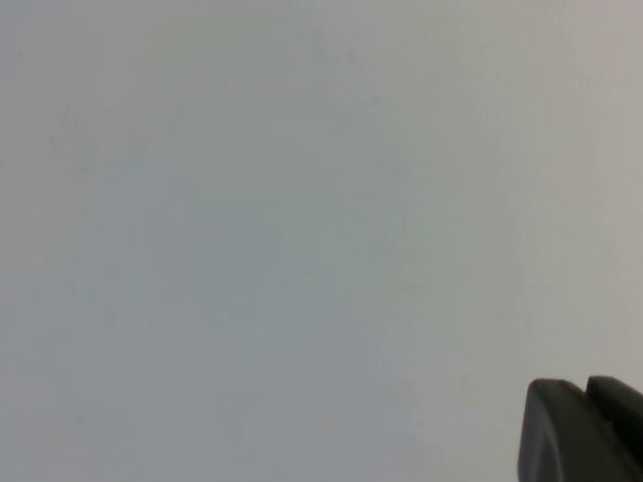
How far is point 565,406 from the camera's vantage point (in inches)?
3.83

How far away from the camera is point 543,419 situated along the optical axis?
0.101 m

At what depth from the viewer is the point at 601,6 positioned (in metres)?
0.322

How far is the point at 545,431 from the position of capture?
0.098 metres

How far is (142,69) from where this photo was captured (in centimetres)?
32.4
